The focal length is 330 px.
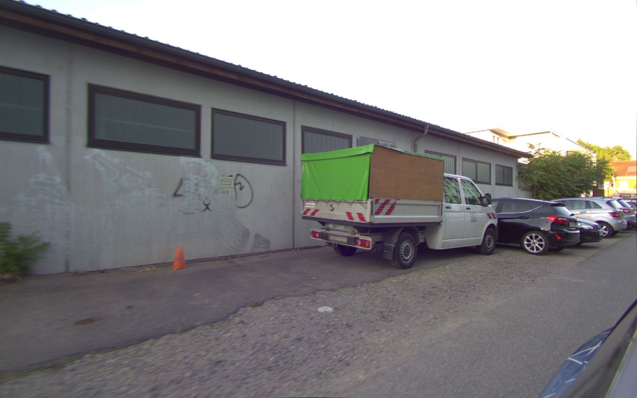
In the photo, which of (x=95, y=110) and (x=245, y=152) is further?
(x=245, y=152)

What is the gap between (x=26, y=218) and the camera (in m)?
4.92

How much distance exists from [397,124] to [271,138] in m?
5.02

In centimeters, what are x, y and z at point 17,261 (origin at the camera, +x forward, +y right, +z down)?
(469, -422, 91)

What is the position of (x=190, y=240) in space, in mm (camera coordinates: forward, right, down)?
(6499, -2435, 859)

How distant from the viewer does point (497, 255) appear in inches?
311

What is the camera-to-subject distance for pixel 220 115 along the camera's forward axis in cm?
696

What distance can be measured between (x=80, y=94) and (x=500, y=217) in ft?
31.0

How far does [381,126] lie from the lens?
409 inches

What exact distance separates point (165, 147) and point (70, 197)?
67.0 inches

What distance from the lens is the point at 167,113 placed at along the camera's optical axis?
6.25 metres

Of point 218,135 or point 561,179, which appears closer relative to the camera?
point 218,135

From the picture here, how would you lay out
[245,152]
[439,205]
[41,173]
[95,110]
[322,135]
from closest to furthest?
[41,173]
[95,110]
[439,205]
[245,152]
[322,135]

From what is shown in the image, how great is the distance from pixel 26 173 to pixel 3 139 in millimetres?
528

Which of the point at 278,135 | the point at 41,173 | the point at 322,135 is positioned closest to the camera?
the point at 41,173

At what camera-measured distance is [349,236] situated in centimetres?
605

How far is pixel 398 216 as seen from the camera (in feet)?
19.2

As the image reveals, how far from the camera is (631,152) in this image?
75.7m

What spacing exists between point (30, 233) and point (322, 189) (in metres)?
4.72

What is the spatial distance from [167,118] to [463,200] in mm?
6422

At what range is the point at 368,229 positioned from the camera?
593 cm

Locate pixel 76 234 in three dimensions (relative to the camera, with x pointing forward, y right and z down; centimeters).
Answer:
(530, -382, 61)

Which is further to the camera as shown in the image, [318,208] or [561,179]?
[561,179]
